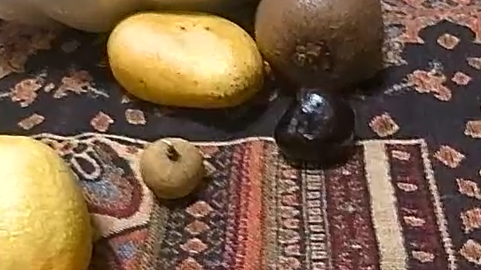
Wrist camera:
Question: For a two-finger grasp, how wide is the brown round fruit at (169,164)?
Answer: 2.2 cm

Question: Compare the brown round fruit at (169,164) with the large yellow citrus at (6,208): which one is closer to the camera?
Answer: The large yellow citrus

